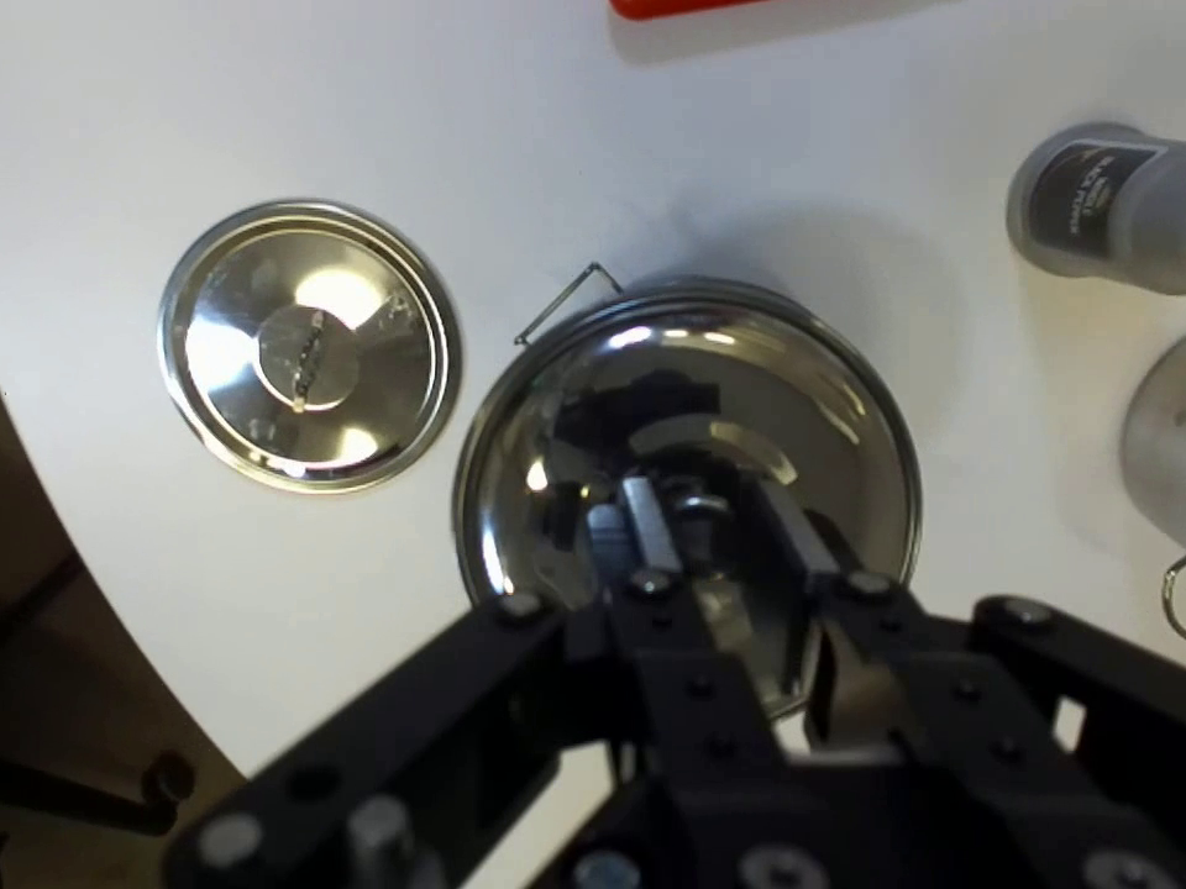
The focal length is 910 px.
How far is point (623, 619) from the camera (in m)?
0.122
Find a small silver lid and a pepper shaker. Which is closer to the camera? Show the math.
Small silver lid: pixel (310, 354), depth ≈ 30.6 cm
Pepper shaker: pixel (1163, 211), depth ≈ 21.9 cm
Compare the depths: 21.9 < 30.6
Closer to the camera: pepper shaker
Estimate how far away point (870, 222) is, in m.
0.287
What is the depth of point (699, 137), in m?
0.279
